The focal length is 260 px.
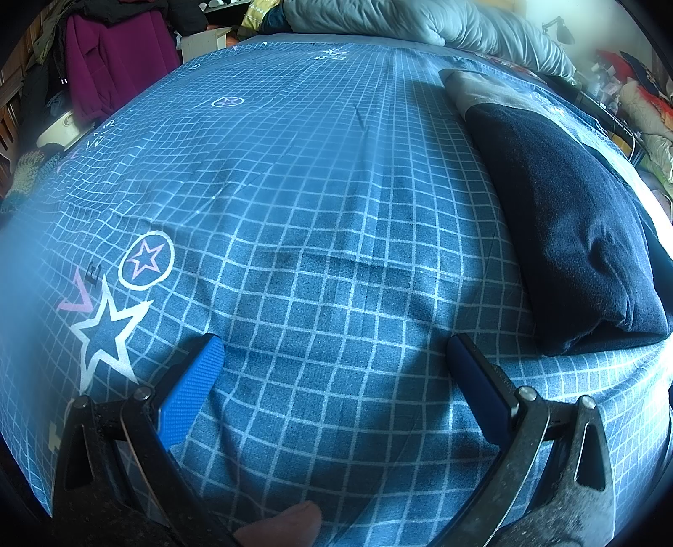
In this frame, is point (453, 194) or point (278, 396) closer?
point (278, 396)

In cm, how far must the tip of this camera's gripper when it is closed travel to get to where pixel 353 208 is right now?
6.9

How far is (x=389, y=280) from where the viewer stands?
116 millimetres

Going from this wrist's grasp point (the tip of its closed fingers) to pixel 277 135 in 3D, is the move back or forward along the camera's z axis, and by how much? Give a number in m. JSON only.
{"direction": "forward", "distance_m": 0.055}

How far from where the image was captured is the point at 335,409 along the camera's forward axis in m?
0.088

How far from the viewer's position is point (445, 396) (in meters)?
0.089

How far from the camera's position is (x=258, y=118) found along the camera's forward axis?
0.675 ft

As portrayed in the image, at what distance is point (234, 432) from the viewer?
8.1 centimetres

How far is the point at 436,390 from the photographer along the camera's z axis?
91 mm

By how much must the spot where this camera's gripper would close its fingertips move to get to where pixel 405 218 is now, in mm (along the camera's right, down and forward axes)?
(41, -62, 4)

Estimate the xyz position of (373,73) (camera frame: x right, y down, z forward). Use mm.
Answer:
(64, -293, 304)

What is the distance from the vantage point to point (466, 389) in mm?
82

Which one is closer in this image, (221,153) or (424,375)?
(424,375)

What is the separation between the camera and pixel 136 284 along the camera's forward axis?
11.3 cm

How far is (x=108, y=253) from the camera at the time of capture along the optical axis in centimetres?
12.4

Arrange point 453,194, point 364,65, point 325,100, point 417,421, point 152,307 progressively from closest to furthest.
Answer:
point 417,421, point 152,307, point 453,194, point 325,100, point 364,65

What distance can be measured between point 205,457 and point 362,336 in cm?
8.4

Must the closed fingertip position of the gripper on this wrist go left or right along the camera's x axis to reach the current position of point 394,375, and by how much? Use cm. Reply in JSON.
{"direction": "right", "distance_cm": 2.6}

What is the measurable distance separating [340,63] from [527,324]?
17.92 inches

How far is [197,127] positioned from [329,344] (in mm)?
237

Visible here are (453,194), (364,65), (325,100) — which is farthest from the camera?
(364,65)

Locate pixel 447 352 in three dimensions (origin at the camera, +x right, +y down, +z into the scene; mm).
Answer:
(50, 35, 98)

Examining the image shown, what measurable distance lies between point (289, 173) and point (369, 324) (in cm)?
10.7

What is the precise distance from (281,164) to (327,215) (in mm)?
58

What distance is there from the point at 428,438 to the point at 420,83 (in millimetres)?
408

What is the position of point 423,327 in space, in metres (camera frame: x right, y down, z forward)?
(0.040, 0.025, 0.105)
